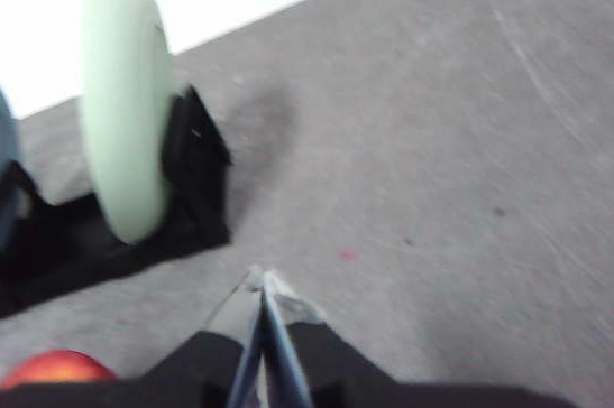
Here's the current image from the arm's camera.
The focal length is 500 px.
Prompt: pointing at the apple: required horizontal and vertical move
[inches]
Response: 3.8 inches to the left and 3.8 inches down.

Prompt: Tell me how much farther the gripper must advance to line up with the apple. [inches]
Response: 3.2 inches along the approach axis.

